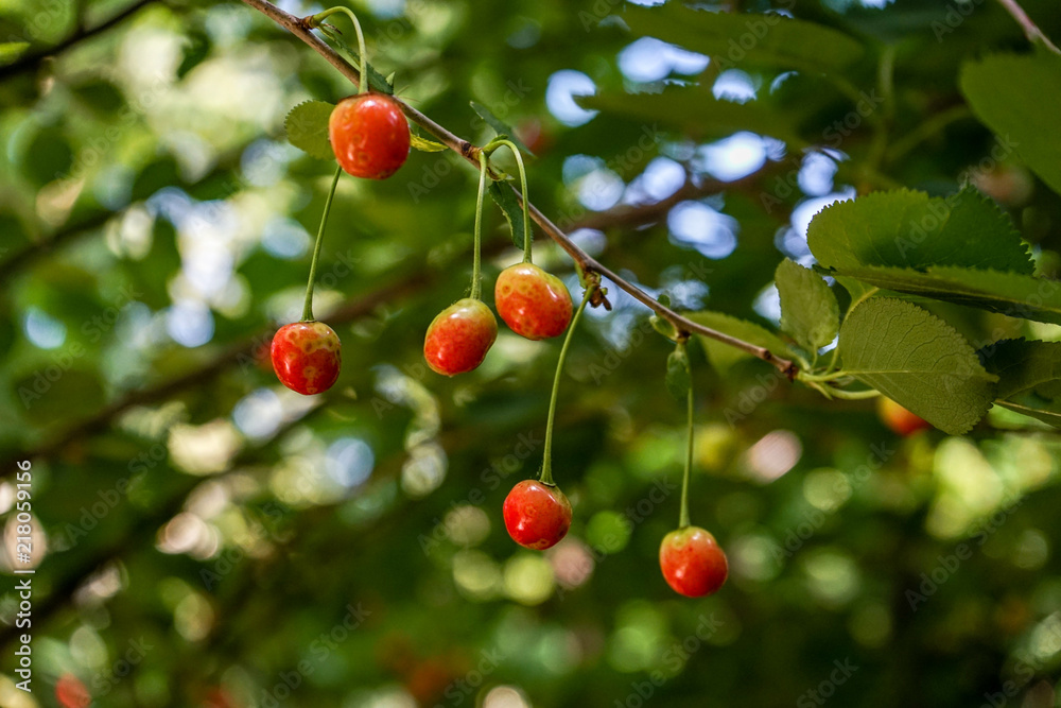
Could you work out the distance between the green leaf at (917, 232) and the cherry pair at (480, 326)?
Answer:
about 9.0 cm
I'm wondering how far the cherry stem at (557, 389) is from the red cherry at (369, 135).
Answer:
about 7.8 cm
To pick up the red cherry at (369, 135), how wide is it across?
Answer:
about 1.7 cm
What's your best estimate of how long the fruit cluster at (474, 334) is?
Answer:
about 14.2 cm
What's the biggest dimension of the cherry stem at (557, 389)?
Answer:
about 4.7 cm
